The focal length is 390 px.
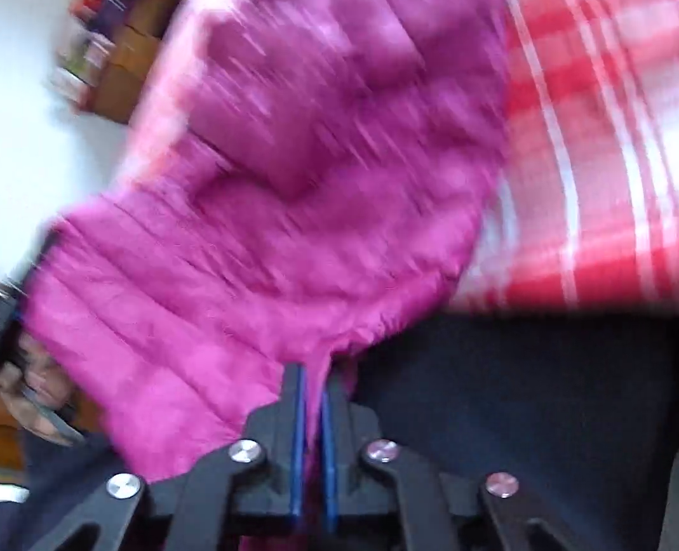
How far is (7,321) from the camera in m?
0.288

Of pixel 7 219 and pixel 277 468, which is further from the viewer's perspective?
pixel 7 219

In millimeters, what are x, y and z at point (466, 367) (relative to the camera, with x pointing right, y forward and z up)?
(58, 167, -41)

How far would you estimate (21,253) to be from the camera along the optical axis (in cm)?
174.8

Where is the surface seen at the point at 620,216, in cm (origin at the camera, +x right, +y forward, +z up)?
(10.6, 11.7, 2.2)

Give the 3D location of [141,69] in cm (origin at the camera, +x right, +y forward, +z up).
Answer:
(-114.2, 184.5, 122.9)

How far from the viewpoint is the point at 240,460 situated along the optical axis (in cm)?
7.8

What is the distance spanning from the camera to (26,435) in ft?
0.992

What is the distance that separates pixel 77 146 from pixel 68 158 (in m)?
0.096

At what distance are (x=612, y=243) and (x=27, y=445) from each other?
51.7cm

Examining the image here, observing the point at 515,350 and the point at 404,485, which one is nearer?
the point at 404,485

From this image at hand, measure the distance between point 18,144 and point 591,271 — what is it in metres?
2.714

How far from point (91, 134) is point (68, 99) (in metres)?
0.311

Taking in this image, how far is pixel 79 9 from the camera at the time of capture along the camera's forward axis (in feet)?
5.763

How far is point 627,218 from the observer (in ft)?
0.371

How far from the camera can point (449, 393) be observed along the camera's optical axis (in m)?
0.167

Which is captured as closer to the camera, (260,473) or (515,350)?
(260,473)

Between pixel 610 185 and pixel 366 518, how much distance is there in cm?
14.4

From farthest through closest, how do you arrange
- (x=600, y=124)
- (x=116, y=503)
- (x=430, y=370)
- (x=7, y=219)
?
(x=7, y=219) → (x=430, y=370) → (x=600, y=124) → (x=116, y=503)

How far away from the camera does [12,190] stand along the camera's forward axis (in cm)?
169.3

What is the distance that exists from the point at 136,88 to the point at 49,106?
70.4 centimetres

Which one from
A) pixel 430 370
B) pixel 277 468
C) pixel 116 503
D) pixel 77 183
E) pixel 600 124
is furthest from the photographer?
pixel 77 183

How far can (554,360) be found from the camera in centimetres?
13.8
